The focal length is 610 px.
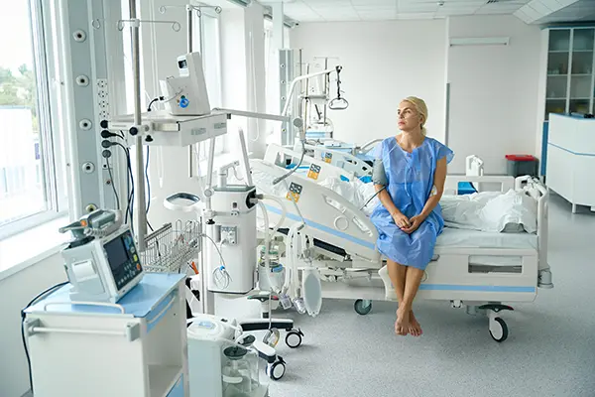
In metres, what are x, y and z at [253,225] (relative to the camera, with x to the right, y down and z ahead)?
(-0.22, 0.14, 3.03)

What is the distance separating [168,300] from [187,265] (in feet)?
1.95

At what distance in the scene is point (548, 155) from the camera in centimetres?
779

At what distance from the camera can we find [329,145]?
658 cm

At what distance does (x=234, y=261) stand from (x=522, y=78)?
25.0 feet

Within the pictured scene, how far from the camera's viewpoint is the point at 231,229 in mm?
2932

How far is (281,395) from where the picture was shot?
9.53ft

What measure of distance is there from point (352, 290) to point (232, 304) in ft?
3.10

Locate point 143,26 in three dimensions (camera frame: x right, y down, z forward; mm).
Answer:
(-1011, -1129, 3982)

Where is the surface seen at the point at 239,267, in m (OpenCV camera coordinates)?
(-0.28, 0.34, 2.96)

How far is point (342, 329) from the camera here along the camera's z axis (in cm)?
369

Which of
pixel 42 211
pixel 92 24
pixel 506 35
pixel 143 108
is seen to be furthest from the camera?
pixel 506 35

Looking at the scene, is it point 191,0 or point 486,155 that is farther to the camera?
point 486,155

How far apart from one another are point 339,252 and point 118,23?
1.77 m

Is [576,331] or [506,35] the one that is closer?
[576,331]

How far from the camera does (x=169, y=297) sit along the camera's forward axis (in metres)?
1.96

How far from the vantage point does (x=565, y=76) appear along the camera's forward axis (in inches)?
351

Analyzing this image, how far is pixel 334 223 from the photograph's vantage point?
11.3ft

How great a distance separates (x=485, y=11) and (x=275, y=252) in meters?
6.78

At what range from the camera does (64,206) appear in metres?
3.70

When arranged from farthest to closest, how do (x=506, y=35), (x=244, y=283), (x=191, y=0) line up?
(x=506, y=35)
(x=191, y=0)
(x=244, y=283)

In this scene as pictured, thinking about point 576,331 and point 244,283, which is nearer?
point 244,283

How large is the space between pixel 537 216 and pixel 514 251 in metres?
0.27
